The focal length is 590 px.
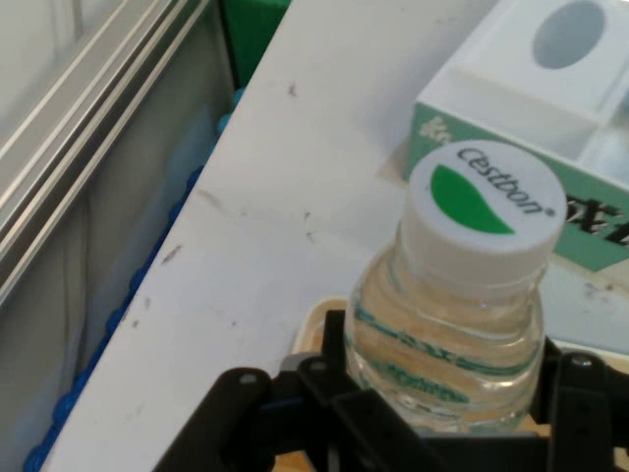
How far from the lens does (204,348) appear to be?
0.38 m

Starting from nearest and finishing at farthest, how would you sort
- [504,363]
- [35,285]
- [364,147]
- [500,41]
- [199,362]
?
[504,363] < [199,362] < [500,41] < [364,147] < [35,285]

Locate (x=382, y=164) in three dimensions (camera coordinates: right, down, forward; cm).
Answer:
(5.2, -5.5, 45.8)

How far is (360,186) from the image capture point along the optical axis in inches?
17.63

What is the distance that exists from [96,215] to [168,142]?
0.561 ft

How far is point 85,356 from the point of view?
70.7 cm

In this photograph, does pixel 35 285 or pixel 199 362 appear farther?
pixel 35 285

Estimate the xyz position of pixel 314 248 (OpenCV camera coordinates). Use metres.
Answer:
(-0.001, 0.009, 0.418)

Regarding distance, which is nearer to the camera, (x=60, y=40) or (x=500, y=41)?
(x=500, y=41)

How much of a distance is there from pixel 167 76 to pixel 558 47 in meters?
0.47

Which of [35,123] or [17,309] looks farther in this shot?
[17,309]

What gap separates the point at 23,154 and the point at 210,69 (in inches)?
17.26

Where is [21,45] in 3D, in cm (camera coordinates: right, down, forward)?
(-24.1, -15.6, 49.3)

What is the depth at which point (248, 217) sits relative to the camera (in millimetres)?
437

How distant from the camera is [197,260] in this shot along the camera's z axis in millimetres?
418

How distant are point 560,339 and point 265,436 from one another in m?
0.29

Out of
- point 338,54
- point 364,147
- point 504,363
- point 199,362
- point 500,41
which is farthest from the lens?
point 338,54

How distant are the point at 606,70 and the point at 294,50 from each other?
0.873 feet

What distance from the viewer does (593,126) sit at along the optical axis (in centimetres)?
36.5

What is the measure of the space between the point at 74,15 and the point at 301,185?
0.28 m

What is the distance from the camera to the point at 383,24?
55.7 centimetres

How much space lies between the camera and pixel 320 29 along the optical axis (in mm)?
558

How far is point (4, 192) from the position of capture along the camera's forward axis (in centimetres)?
45.0
